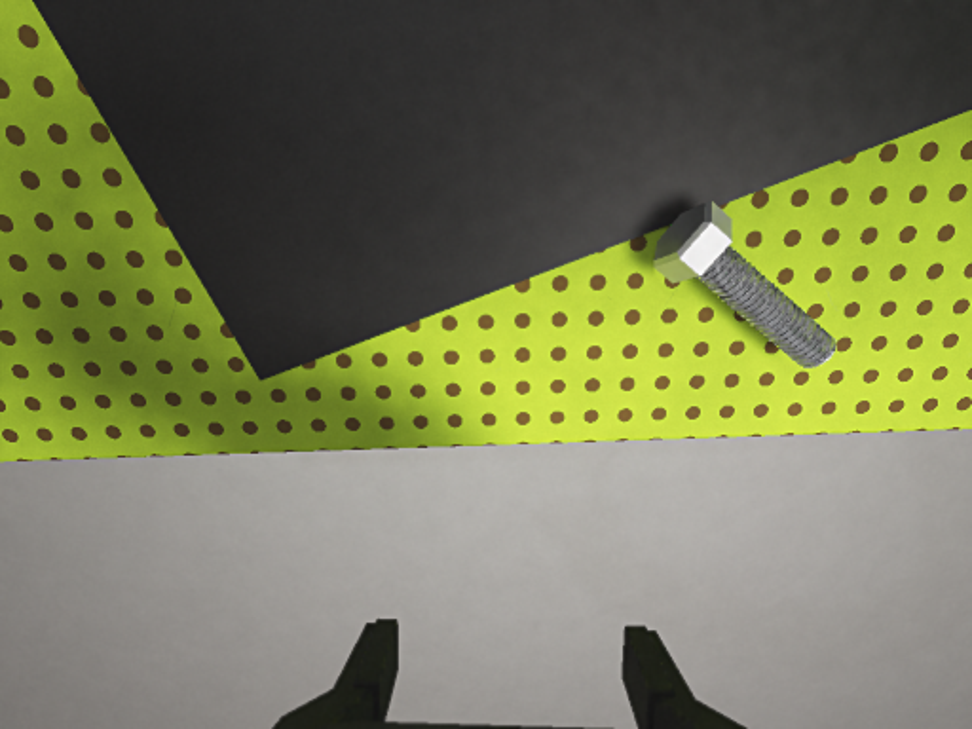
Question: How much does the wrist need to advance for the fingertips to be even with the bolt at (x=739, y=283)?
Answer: 6 centimeters.

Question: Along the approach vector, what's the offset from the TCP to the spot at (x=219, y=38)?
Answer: 6 centimeters.

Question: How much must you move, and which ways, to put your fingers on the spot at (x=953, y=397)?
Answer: 19 centimeters to the right, then 5 centimeters up, then 10 centimeters forward.

